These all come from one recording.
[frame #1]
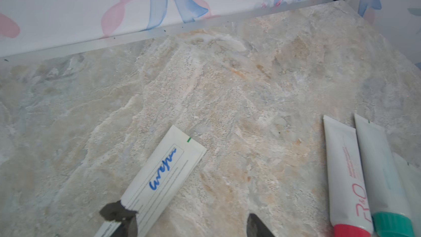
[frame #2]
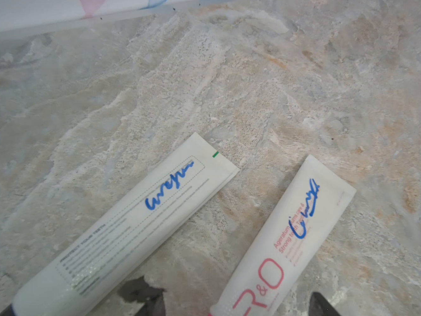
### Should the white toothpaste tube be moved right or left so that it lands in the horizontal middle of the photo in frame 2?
Left

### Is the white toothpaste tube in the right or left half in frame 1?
Right

